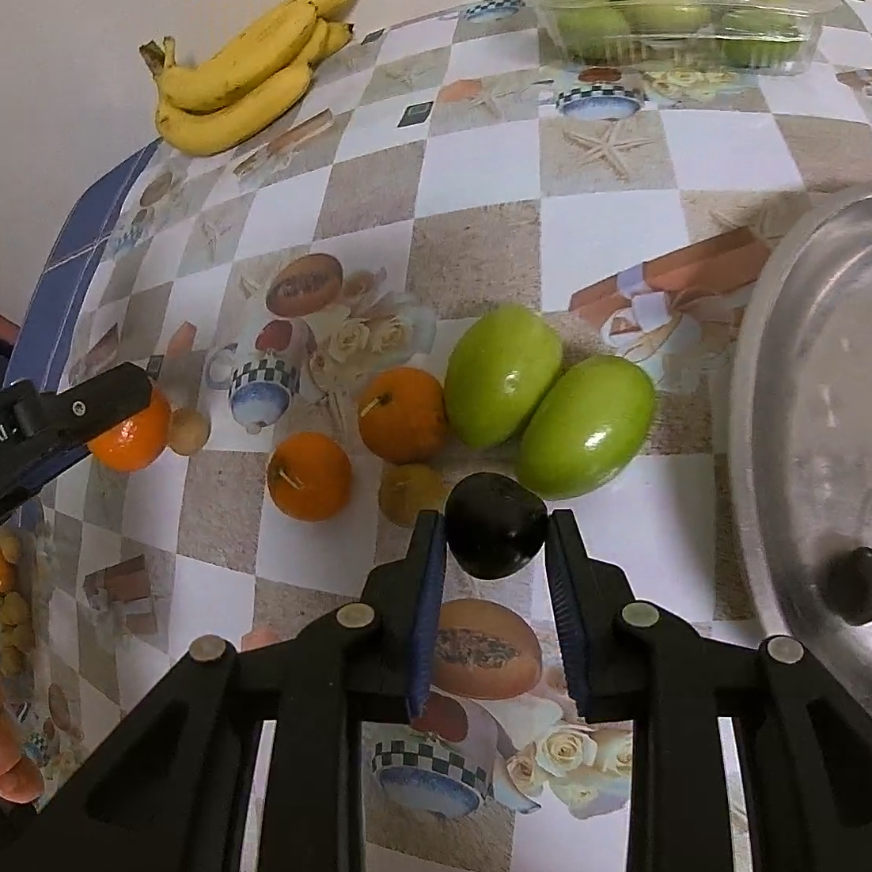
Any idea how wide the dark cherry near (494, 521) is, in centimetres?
About 2.7 centimetres.
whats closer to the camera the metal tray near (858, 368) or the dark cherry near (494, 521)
The dark cherry.
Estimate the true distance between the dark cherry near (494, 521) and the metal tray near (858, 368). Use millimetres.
About 158 millimetres.
